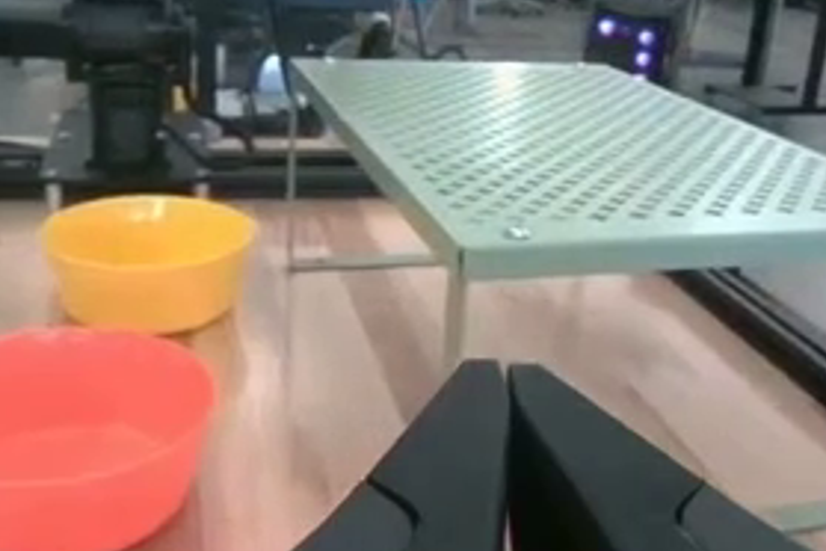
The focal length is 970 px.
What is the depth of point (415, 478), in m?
0.075
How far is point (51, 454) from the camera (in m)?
0.411
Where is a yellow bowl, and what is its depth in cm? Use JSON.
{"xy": [128, 291], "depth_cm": 50.3}
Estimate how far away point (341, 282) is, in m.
0.620
